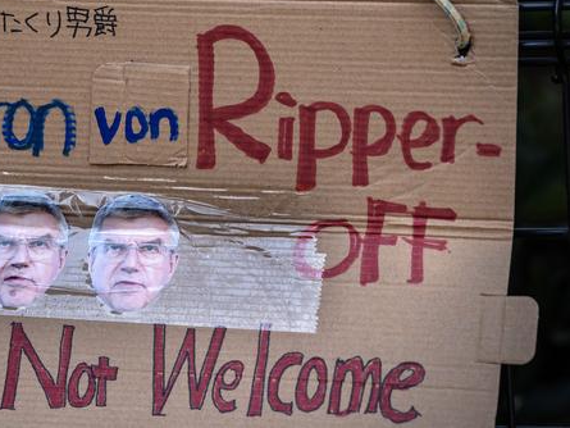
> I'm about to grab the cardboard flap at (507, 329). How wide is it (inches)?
1.3 in
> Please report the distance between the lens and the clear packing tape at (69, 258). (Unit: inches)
39.7 in
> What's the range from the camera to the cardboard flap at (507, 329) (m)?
1.000 m
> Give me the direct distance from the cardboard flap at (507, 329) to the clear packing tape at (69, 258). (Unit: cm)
26.7 cm
